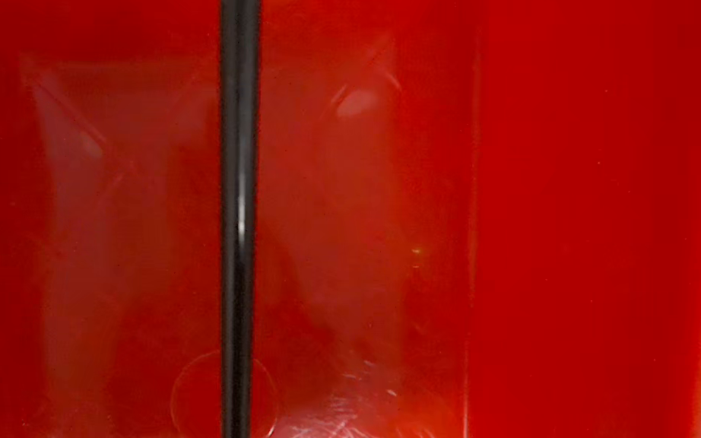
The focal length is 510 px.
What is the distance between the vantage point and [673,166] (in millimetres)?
78

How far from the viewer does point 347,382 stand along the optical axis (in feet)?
0.387

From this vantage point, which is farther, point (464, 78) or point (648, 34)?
point (464, 78)

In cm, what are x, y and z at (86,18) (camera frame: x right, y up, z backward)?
(-5.4, 3.9, -10.1)

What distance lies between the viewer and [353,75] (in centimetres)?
11.5

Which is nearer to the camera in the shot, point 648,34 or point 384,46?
point 648,34

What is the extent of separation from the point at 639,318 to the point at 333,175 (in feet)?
0.197

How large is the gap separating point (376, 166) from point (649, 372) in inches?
2.38

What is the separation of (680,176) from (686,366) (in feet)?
0.074

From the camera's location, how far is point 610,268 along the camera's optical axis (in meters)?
0.087

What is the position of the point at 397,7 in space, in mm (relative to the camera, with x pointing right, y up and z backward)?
(8, 40, -116)

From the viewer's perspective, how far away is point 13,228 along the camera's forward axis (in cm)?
9.8

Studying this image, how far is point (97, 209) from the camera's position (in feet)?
0.339

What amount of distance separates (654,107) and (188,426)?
100 mm

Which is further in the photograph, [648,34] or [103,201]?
[103,201]

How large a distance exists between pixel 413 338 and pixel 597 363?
4.1 centimetres

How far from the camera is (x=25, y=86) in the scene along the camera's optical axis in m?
0.098

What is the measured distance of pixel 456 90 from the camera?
12.0cm

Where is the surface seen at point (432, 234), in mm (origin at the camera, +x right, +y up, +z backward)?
(17, -4, -121)

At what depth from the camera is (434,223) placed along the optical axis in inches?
4.77
